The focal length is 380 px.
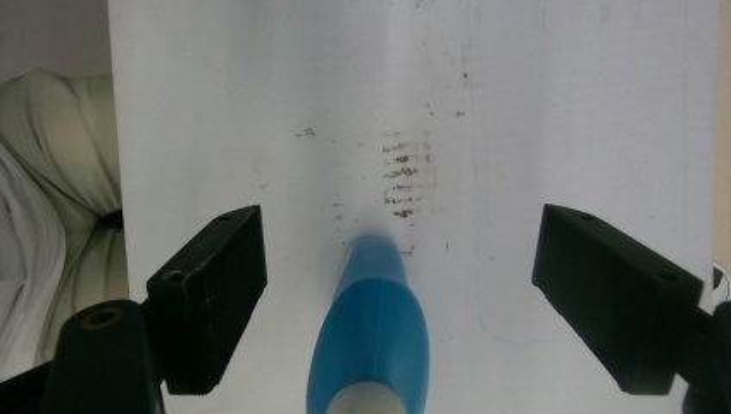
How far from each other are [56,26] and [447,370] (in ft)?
4.113

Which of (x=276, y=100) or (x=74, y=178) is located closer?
(x=276, y=100)

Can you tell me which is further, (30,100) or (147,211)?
(30,100)

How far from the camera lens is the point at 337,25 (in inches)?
11.85

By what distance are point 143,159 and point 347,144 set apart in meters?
0.171

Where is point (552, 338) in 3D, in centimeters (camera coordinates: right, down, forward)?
(16.2, 11.3, 32.0)

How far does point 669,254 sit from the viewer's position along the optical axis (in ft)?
1.032

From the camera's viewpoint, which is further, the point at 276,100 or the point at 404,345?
the point at 276,100

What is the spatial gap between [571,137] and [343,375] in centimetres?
27.1

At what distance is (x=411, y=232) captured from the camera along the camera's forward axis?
1.029 feet

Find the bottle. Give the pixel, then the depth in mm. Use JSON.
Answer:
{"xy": [369, 332], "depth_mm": 155}

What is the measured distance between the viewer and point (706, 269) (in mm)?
315

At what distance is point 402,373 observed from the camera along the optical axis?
0.147 meters

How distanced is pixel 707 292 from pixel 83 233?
669 mm

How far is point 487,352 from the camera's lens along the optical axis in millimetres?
321

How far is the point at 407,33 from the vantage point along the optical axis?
0.988ft

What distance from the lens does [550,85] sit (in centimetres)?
30.4

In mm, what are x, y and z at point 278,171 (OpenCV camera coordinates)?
(-71, -30, 311)
